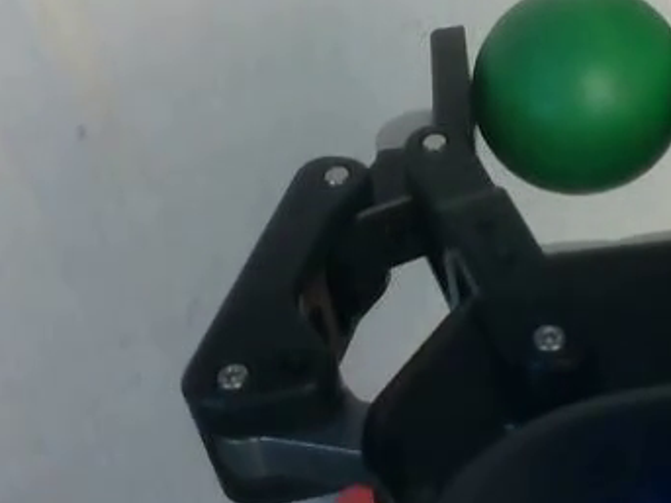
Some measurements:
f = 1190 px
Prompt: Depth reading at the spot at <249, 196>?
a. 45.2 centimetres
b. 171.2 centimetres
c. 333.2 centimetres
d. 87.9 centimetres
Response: a. 45.2 centimetres

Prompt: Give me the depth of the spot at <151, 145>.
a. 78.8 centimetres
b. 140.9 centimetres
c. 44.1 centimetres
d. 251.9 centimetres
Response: c. 44.1 centimetres

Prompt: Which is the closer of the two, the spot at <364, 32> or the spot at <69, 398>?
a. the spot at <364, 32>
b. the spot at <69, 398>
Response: a. the spot at <364, 32>

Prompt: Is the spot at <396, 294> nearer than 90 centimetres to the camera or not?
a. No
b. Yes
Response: b. Yes

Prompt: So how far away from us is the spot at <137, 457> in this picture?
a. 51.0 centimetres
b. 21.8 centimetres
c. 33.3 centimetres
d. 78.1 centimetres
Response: a. 51.0 centimetres

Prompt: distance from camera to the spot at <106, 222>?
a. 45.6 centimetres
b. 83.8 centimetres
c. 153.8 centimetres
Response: a. 45.6 centimetres

